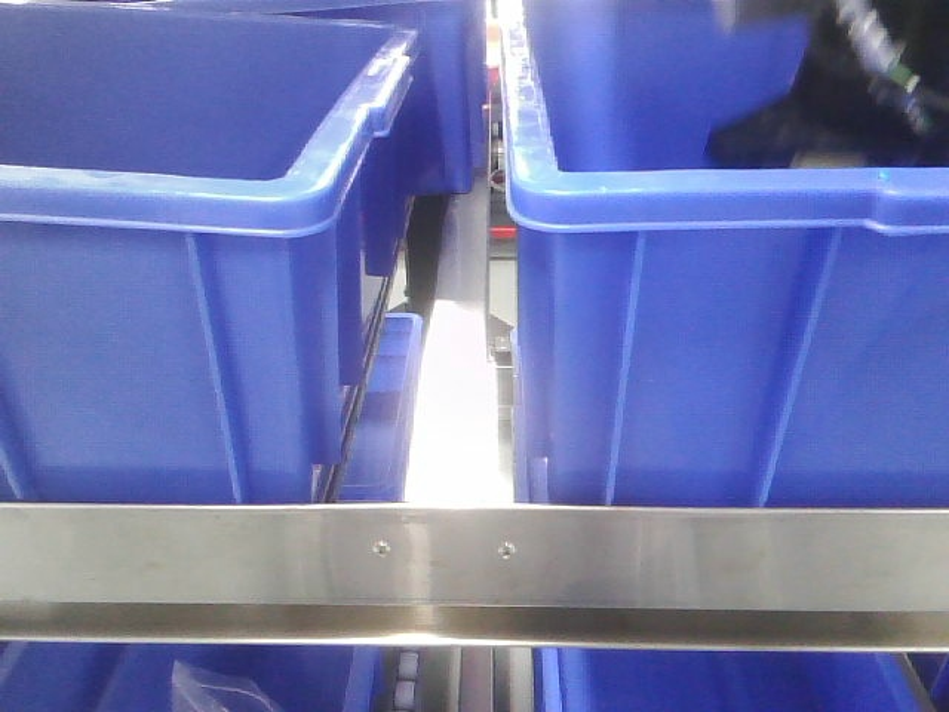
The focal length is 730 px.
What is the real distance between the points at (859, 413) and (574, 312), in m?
0.129
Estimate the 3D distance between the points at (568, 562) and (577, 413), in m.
0.078
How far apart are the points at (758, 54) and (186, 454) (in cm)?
58.9
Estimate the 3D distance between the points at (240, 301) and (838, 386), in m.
0.240
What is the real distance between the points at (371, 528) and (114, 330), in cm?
13.5
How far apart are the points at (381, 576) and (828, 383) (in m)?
0.215
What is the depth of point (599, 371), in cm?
29.5
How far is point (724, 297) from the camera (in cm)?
27.7
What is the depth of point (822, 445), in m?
0.314
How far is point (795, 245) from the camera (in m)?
0.265
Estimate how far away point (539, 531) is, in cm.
32.6
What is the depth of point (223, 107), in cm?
56.7
